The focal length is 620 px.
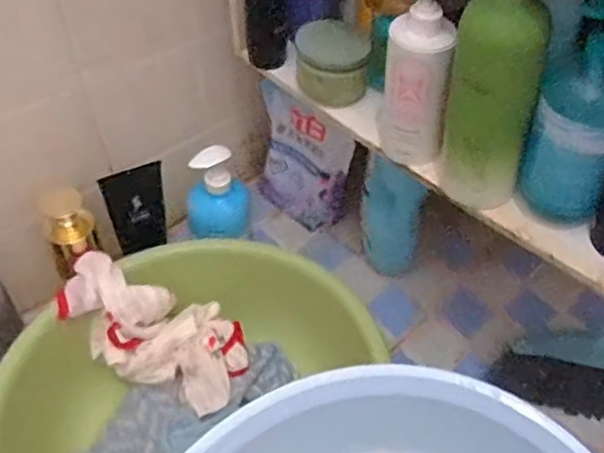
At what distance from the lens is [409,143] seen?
0.651m

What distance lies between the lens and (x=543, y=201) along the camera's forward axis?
1.895 feet

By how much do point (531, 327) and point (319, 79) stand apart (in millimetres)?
517

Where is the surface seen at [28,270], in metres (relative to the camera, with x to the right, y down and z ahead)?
(-0.366, 0.057, 0.941)

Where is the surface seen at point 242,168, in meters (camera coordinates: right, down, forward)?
(-0.092, -0.097, 1.042)

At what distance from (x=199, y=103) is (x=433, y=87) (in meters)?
0.428

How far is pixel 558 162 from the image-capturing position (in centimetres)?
54.0

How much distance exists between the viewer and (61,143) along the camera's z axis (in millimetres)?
784

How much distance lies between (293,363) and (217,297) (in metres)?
0.138

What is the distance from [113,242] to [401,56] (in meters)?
0.487

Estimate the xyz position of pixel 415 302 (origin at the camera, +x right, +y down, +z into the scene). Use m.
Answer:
(0.175, 0.115, 0.945)

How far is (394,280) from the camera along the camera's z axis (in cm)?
97.6

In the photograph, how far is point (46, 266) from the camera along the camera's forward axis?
3.102ft

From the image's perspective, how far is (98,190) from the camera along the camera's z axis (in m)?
0.842

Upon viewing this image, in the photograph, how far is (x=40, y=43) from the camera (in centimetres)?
71.4

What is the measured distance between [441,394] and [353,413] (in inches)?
4.07

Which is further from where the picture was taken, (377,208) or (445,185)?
(377,208)

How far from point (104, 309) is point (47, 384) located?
0.106 metres

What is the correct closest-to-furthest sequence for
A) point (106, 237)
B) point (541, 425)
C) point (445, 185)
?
1. point (541, 425)
2. point (445, 185)
3. point (106, 237)

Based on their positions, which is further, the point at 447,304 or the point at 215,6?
the point at 447,304

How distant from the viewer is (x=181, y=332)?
2.671 ft

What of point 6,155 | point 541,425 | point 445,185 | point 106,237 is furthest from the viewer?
point 106,237

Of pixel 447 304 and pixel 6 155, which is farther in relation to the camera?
pixel 447 304
